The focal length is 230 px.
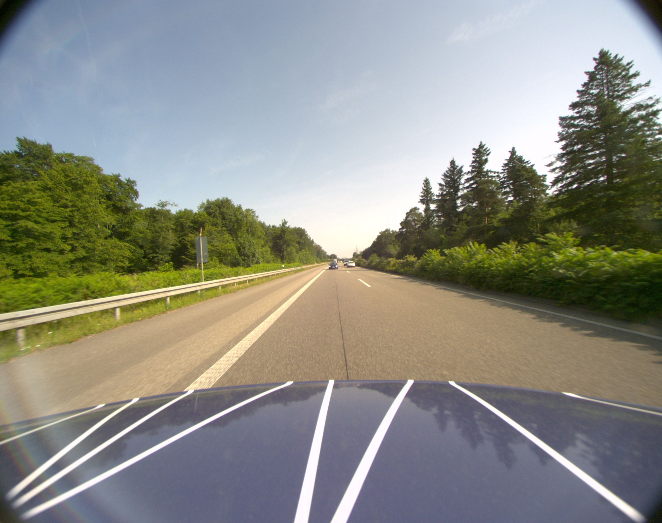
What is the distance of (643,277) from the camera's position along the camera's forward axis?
515cm

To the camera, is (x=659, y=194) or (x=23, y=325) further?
(x=659, y=194)

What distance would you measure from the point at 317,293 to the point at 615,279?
32.9 feet

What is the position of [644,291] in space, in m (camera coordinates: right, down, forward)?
(6.60, 0.64, 4.90)

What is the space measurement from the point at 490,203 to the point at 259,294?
54244 mm

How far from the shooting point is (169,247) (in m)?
55.2

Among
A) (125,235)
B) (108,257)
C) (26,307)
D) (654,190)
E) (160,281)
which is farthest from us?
(125,235)

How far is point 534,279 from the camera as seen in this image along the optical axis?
7657 mm

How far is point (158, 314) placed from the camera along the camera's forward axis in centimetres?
753

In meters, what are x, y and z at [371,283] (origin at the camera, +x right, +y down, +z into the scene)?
(2.82, 1.53, 16.13)

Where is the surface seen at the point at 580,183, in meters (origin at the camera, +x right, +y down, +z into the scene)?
(31.35, -9.76, 29.37)

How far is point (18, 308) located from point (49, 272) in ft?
82.8

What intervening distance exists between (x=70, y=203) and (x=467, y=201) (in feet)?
221

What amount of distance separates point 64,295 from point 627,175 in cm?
4786

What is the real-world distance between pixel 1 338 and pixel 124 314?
3.37 m

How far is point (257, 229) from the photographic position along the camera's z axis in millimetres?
67073

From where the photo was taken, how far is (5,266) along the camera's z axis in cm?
1784

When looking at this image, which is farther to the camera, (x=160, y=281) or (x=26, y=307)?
(x=160, y=281)

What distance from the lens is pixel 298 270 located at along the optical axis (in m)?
36.2

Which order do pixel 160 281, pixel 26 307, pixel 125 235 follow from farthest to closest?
pixel 125 235, pixel 160 281, pixel 26 307

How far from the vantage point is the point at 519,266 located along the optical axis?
8758mm

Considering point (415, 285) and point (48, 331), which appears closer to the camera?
point (48, 331)

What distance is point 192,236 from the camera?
5171 cm
